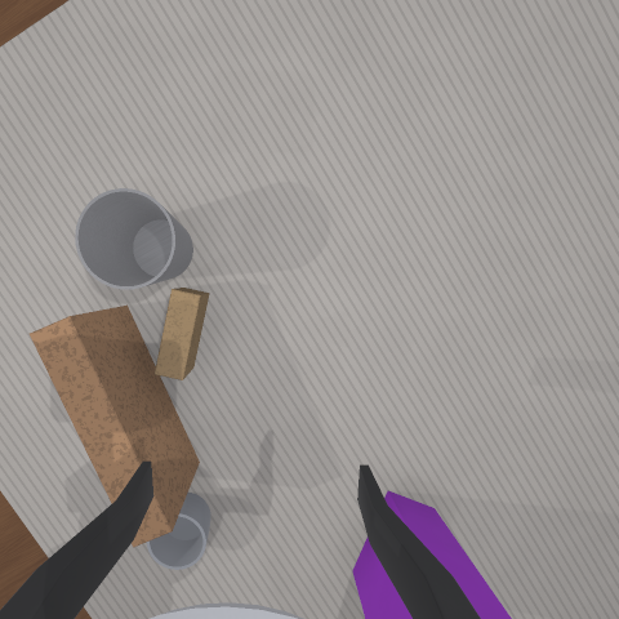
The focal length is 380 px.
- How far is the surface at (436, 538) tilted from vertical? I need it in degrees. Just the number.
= 0
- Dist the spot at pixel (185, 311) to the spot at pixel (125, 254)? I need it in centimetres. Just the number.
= 8
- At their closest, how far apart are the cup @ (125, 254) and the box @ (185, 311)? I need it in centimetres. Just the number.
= 1
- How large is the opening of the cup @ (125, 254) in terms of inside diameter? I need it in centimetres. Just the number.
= 7
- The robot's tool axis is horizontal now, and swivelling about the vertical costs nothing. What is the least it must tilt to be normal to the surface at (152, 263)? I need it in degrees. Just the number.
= 90
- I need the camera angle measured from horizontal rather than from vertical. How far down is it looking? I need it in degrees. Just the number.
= 83
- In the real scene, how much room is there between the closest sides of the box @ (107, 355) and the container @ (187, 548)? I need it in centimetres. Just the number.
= 2
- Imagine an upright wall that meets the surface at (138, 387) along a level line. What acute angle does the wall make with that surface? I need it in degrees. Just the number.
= 0
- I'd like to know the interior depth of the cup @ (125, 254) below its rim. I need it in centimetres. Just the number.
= 9
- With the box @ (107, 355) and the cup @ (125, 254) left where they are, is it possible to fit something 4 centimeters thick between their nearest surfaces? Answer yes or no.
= no
